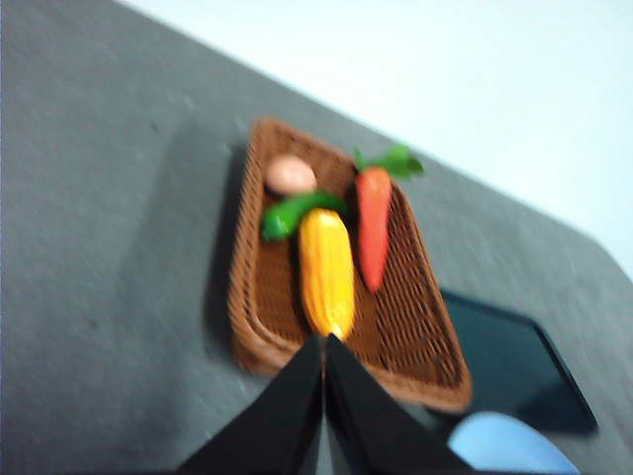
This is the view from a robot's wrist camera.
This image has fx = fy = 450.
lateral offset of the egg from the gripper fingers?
3.4 centimeters left.
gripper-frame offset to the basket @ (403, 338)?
6.8 centimeters right, 15.0 centimeters down, 23.3 centimeters forward.
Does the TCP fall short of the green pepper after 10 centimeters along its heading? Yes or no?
Yes.
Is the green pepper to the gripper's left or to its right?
Left.
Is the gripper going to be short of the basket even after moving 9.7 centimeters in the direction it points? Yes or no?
Yes.
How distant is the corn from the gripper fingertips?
24.4 centimeters.
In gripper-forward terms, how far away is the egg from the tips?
34.2 centimeters.
